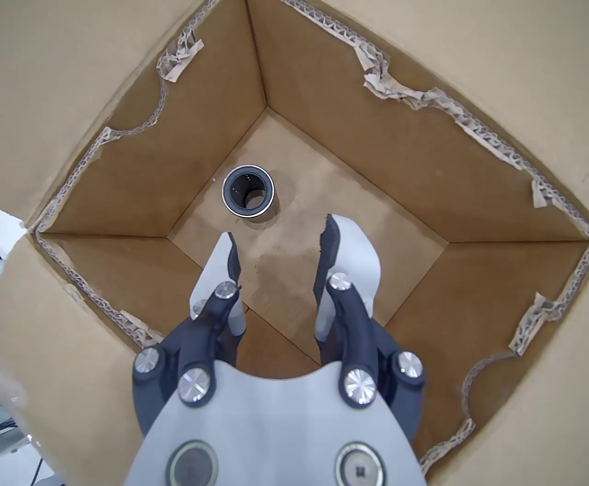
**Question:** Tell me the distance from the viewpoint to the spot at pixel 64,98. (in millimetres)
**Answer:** Close to 119 mm.

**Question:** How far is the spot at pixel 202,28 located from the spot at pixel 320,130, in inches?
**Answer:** About 5.6 in apart.

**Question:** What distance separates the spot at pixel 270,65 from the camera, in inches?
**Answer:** 7.9 in.

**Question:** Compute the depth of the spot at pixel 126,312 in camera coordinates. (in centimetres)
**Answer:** It's roughly 13.3 cm from the lens.

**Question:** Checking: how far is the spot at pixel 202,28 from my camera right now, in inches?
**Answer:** Roughly 5.4 in.

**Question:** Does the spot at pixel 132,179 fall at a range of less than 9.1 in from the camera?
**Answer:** yep

